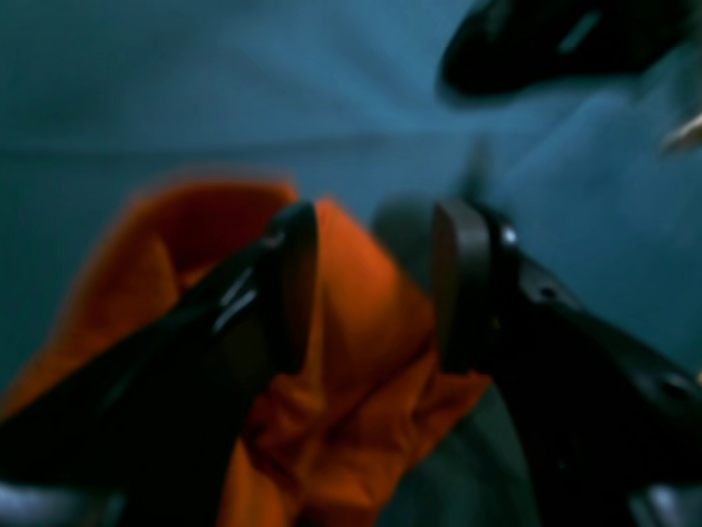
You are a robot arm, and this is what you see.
Report the depth value at the surface at (x=455, y=143).
The surface at (x=455, y=143) appears at a camera distance of 0.247 meters.
the surface at (x=230, y=282) vs the surface at (x=327, y=114), which is further away
Seen from the camera, of the surface at (x=230, y=282) and the surface at (x=327, y=114) the further one is the surface at (x=327, y=114).
So how far away from us is the surface at (x=268, y=460) in this picture?
The camera depth at the surface at (x=268, y=460) is 0.207 meters.
From where this photo was taken, how far away is the surface at (x=333, y=131)?
The z-distance from the camera to the surface at (x=333, y=131) is 0.253 meters.
Checking: how far is the surface at (x=632, y=225) from my camera right now?
The distance between the lens and the surface at (x=632, y=225) is 0.231 meters.
Kindly provide the distance between the surface at (x=230, y=282) and the surface at (x=455, y=143).
The Euclidean distance from the surface at (x=230, y=282) to the surface at (x=455, y=143) measures 0.203 meters.
What is the distance between the camera and the surface at (x=446, y=505)?
Measured from the camera, the surface at (x=446, y=505) is 0.203 meters away.
